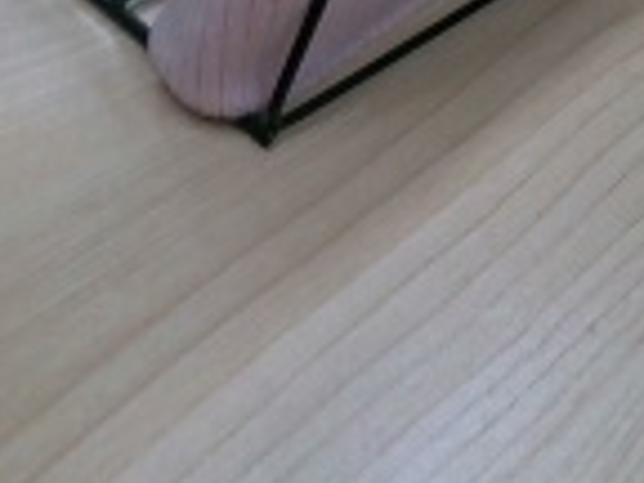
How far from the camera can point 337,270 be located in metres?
0.22

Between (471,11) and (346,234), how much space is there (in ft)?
0.29

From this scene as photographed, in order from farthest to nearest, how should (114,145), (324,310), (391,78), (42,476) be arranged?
1. (391,78)
2. (114,145)
3. (324,310)
4. (42,476)

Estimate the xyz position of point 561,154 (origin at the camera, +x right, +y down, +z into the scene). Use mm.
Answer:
(58, -21, 246)

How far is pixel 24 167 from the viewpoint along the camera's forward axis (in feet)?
0.75

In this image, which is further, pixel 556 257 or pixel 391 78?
pixel 391 78

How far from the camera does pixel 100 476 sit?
0.18m

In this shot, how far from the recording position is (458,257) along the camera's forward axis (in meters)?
0.22

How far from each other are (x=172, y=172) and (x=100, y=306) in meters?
0.04

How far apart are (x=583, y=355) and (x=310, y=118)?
0.291ft

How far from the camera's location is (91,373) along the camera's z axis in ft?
0.64

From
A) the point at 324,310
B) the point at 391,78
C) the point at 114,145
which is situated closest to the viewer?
the point at 324,310

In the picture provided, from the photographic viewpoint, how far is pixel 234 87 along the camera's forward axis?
0.23m

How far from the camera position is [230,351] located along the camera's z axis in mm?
202

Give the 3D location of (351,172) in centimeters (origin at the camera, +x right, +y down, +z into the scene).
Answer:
(0.7, -1.6, 23.7)

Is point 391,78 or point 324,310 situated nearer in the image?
point 324,310

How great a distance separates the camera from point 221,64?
23.0 centimetres

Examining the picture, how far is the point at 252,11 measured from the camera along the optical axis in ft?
0.72

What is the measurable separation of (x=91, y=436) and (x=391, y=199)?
0.296 ft

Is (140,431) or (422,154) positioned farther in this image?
(422,154)

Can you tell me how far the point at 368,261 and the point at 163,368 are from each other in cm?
5.3

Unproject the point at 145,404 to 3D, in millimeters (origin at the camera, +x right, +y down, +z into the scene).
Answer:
(-36, 33, 192)

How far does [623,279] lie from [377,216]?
0.187 feet
